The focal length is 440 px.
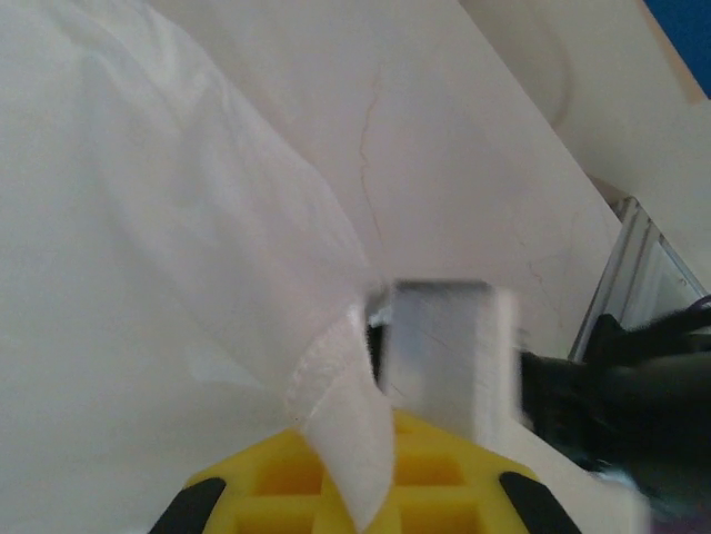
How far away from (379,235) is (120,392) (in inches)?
8.25

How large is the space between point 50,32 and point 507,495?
13.33 inches

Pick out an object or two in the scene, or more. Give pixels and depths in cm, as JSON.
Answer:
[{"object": "t-shirt", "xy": [146, 256], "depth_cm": 25.8}]

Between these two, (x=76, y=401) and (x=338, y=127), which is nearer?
(x=76, y=401)

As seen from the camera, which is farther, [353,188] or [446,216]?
[446,216]

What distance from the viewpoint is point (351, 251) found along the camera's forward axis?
0.334 metres

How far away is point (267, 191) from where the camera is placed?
1.020 feet

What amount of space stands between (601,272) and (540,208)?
0.113m

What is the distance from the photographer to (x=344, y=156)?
0.355 metres

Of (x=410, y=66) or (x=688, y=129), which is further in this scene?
(x=688, y=129)

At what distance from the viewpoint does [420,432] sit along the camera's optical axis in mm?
78

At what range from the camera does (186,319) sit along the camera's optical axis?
0.261 m

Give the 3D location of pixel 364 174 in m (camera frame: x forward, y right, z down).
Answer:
(0.361, 0.007, -0.076)

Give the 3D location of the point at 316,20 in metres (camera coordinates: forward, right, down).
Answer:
(0.378, -0.035, -0.214)

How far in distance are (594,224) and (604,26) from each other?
221 millimetres

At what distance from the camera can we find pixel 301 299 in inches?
11.79

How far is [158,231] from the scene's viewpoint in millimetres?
265

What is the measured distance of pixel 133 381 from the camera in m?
0.239
